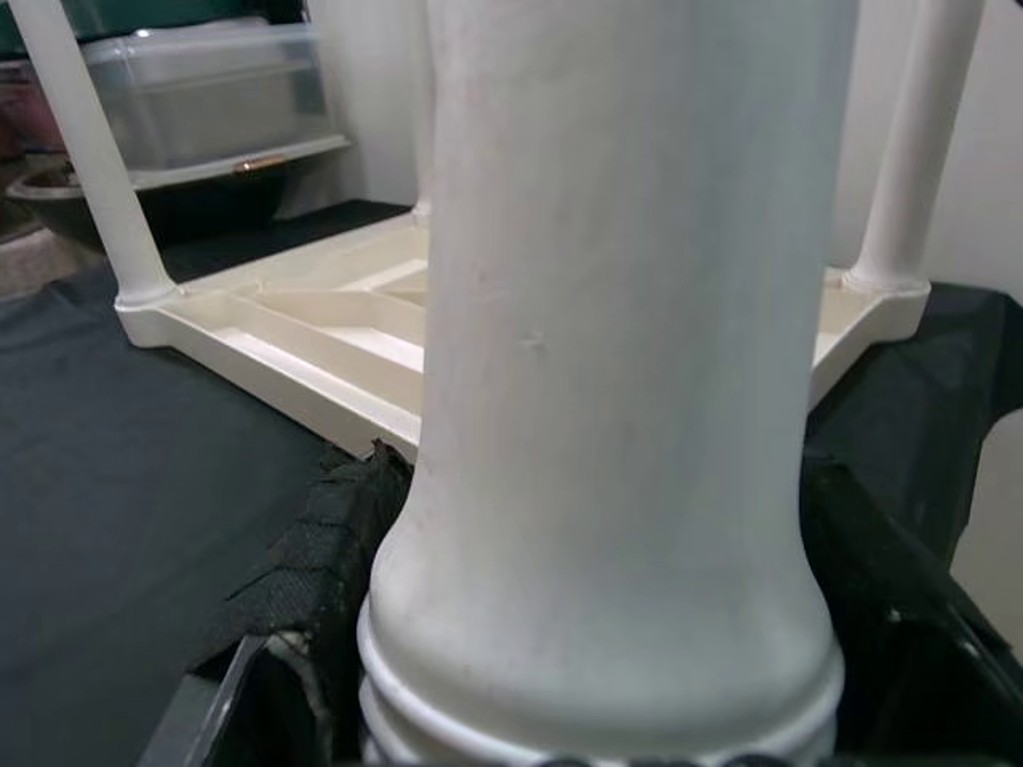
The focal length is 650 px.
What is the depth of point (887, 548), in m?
0.07
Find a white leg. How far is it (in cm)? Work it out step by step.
Pixel: (133, 254)
Opposite edges: (71, 155), (114, 139)
Size in pixels = sqrt((114 - 71)^2 + (155 - 139)^2) = 46 px
Actual size ≈ 3.5 cm
Depth = focal length * actual size / size in pixels = 650 * 3.5 / 46 = 49.5 cm
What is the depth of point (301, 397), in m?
0.42
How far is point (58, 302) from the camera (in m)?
0.69
